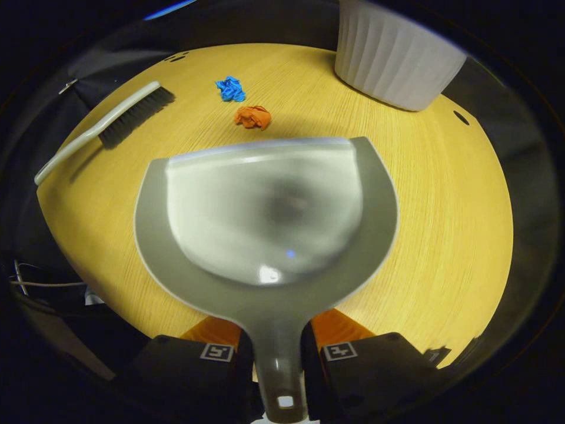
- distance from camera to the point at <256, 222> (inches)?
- Looks like 6.1 in.
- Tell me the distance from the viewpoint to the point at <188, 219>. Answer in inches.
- The camera is 6.0 in from the point at <188, 219>.
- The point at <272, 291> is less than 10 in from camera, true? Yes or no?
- Yes.
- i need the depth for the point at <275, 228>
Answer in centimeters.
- 15.3 cm, roughly.
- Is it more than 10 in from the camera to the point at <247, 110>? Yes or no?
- No.
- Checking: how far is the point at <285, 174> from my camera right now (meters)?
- Maybe 0.164 m.
